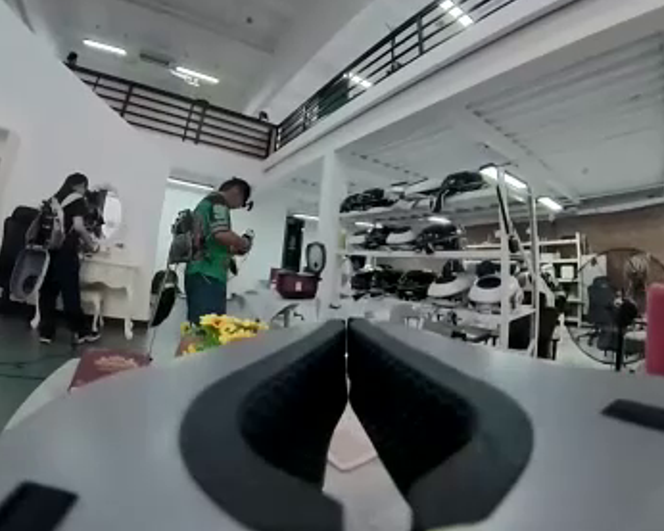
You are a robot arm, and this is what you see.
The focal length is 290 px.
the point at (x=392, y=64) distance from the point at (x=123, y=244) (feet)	12
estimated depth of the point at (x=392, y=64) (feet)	9
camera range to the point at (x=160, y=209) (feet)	10
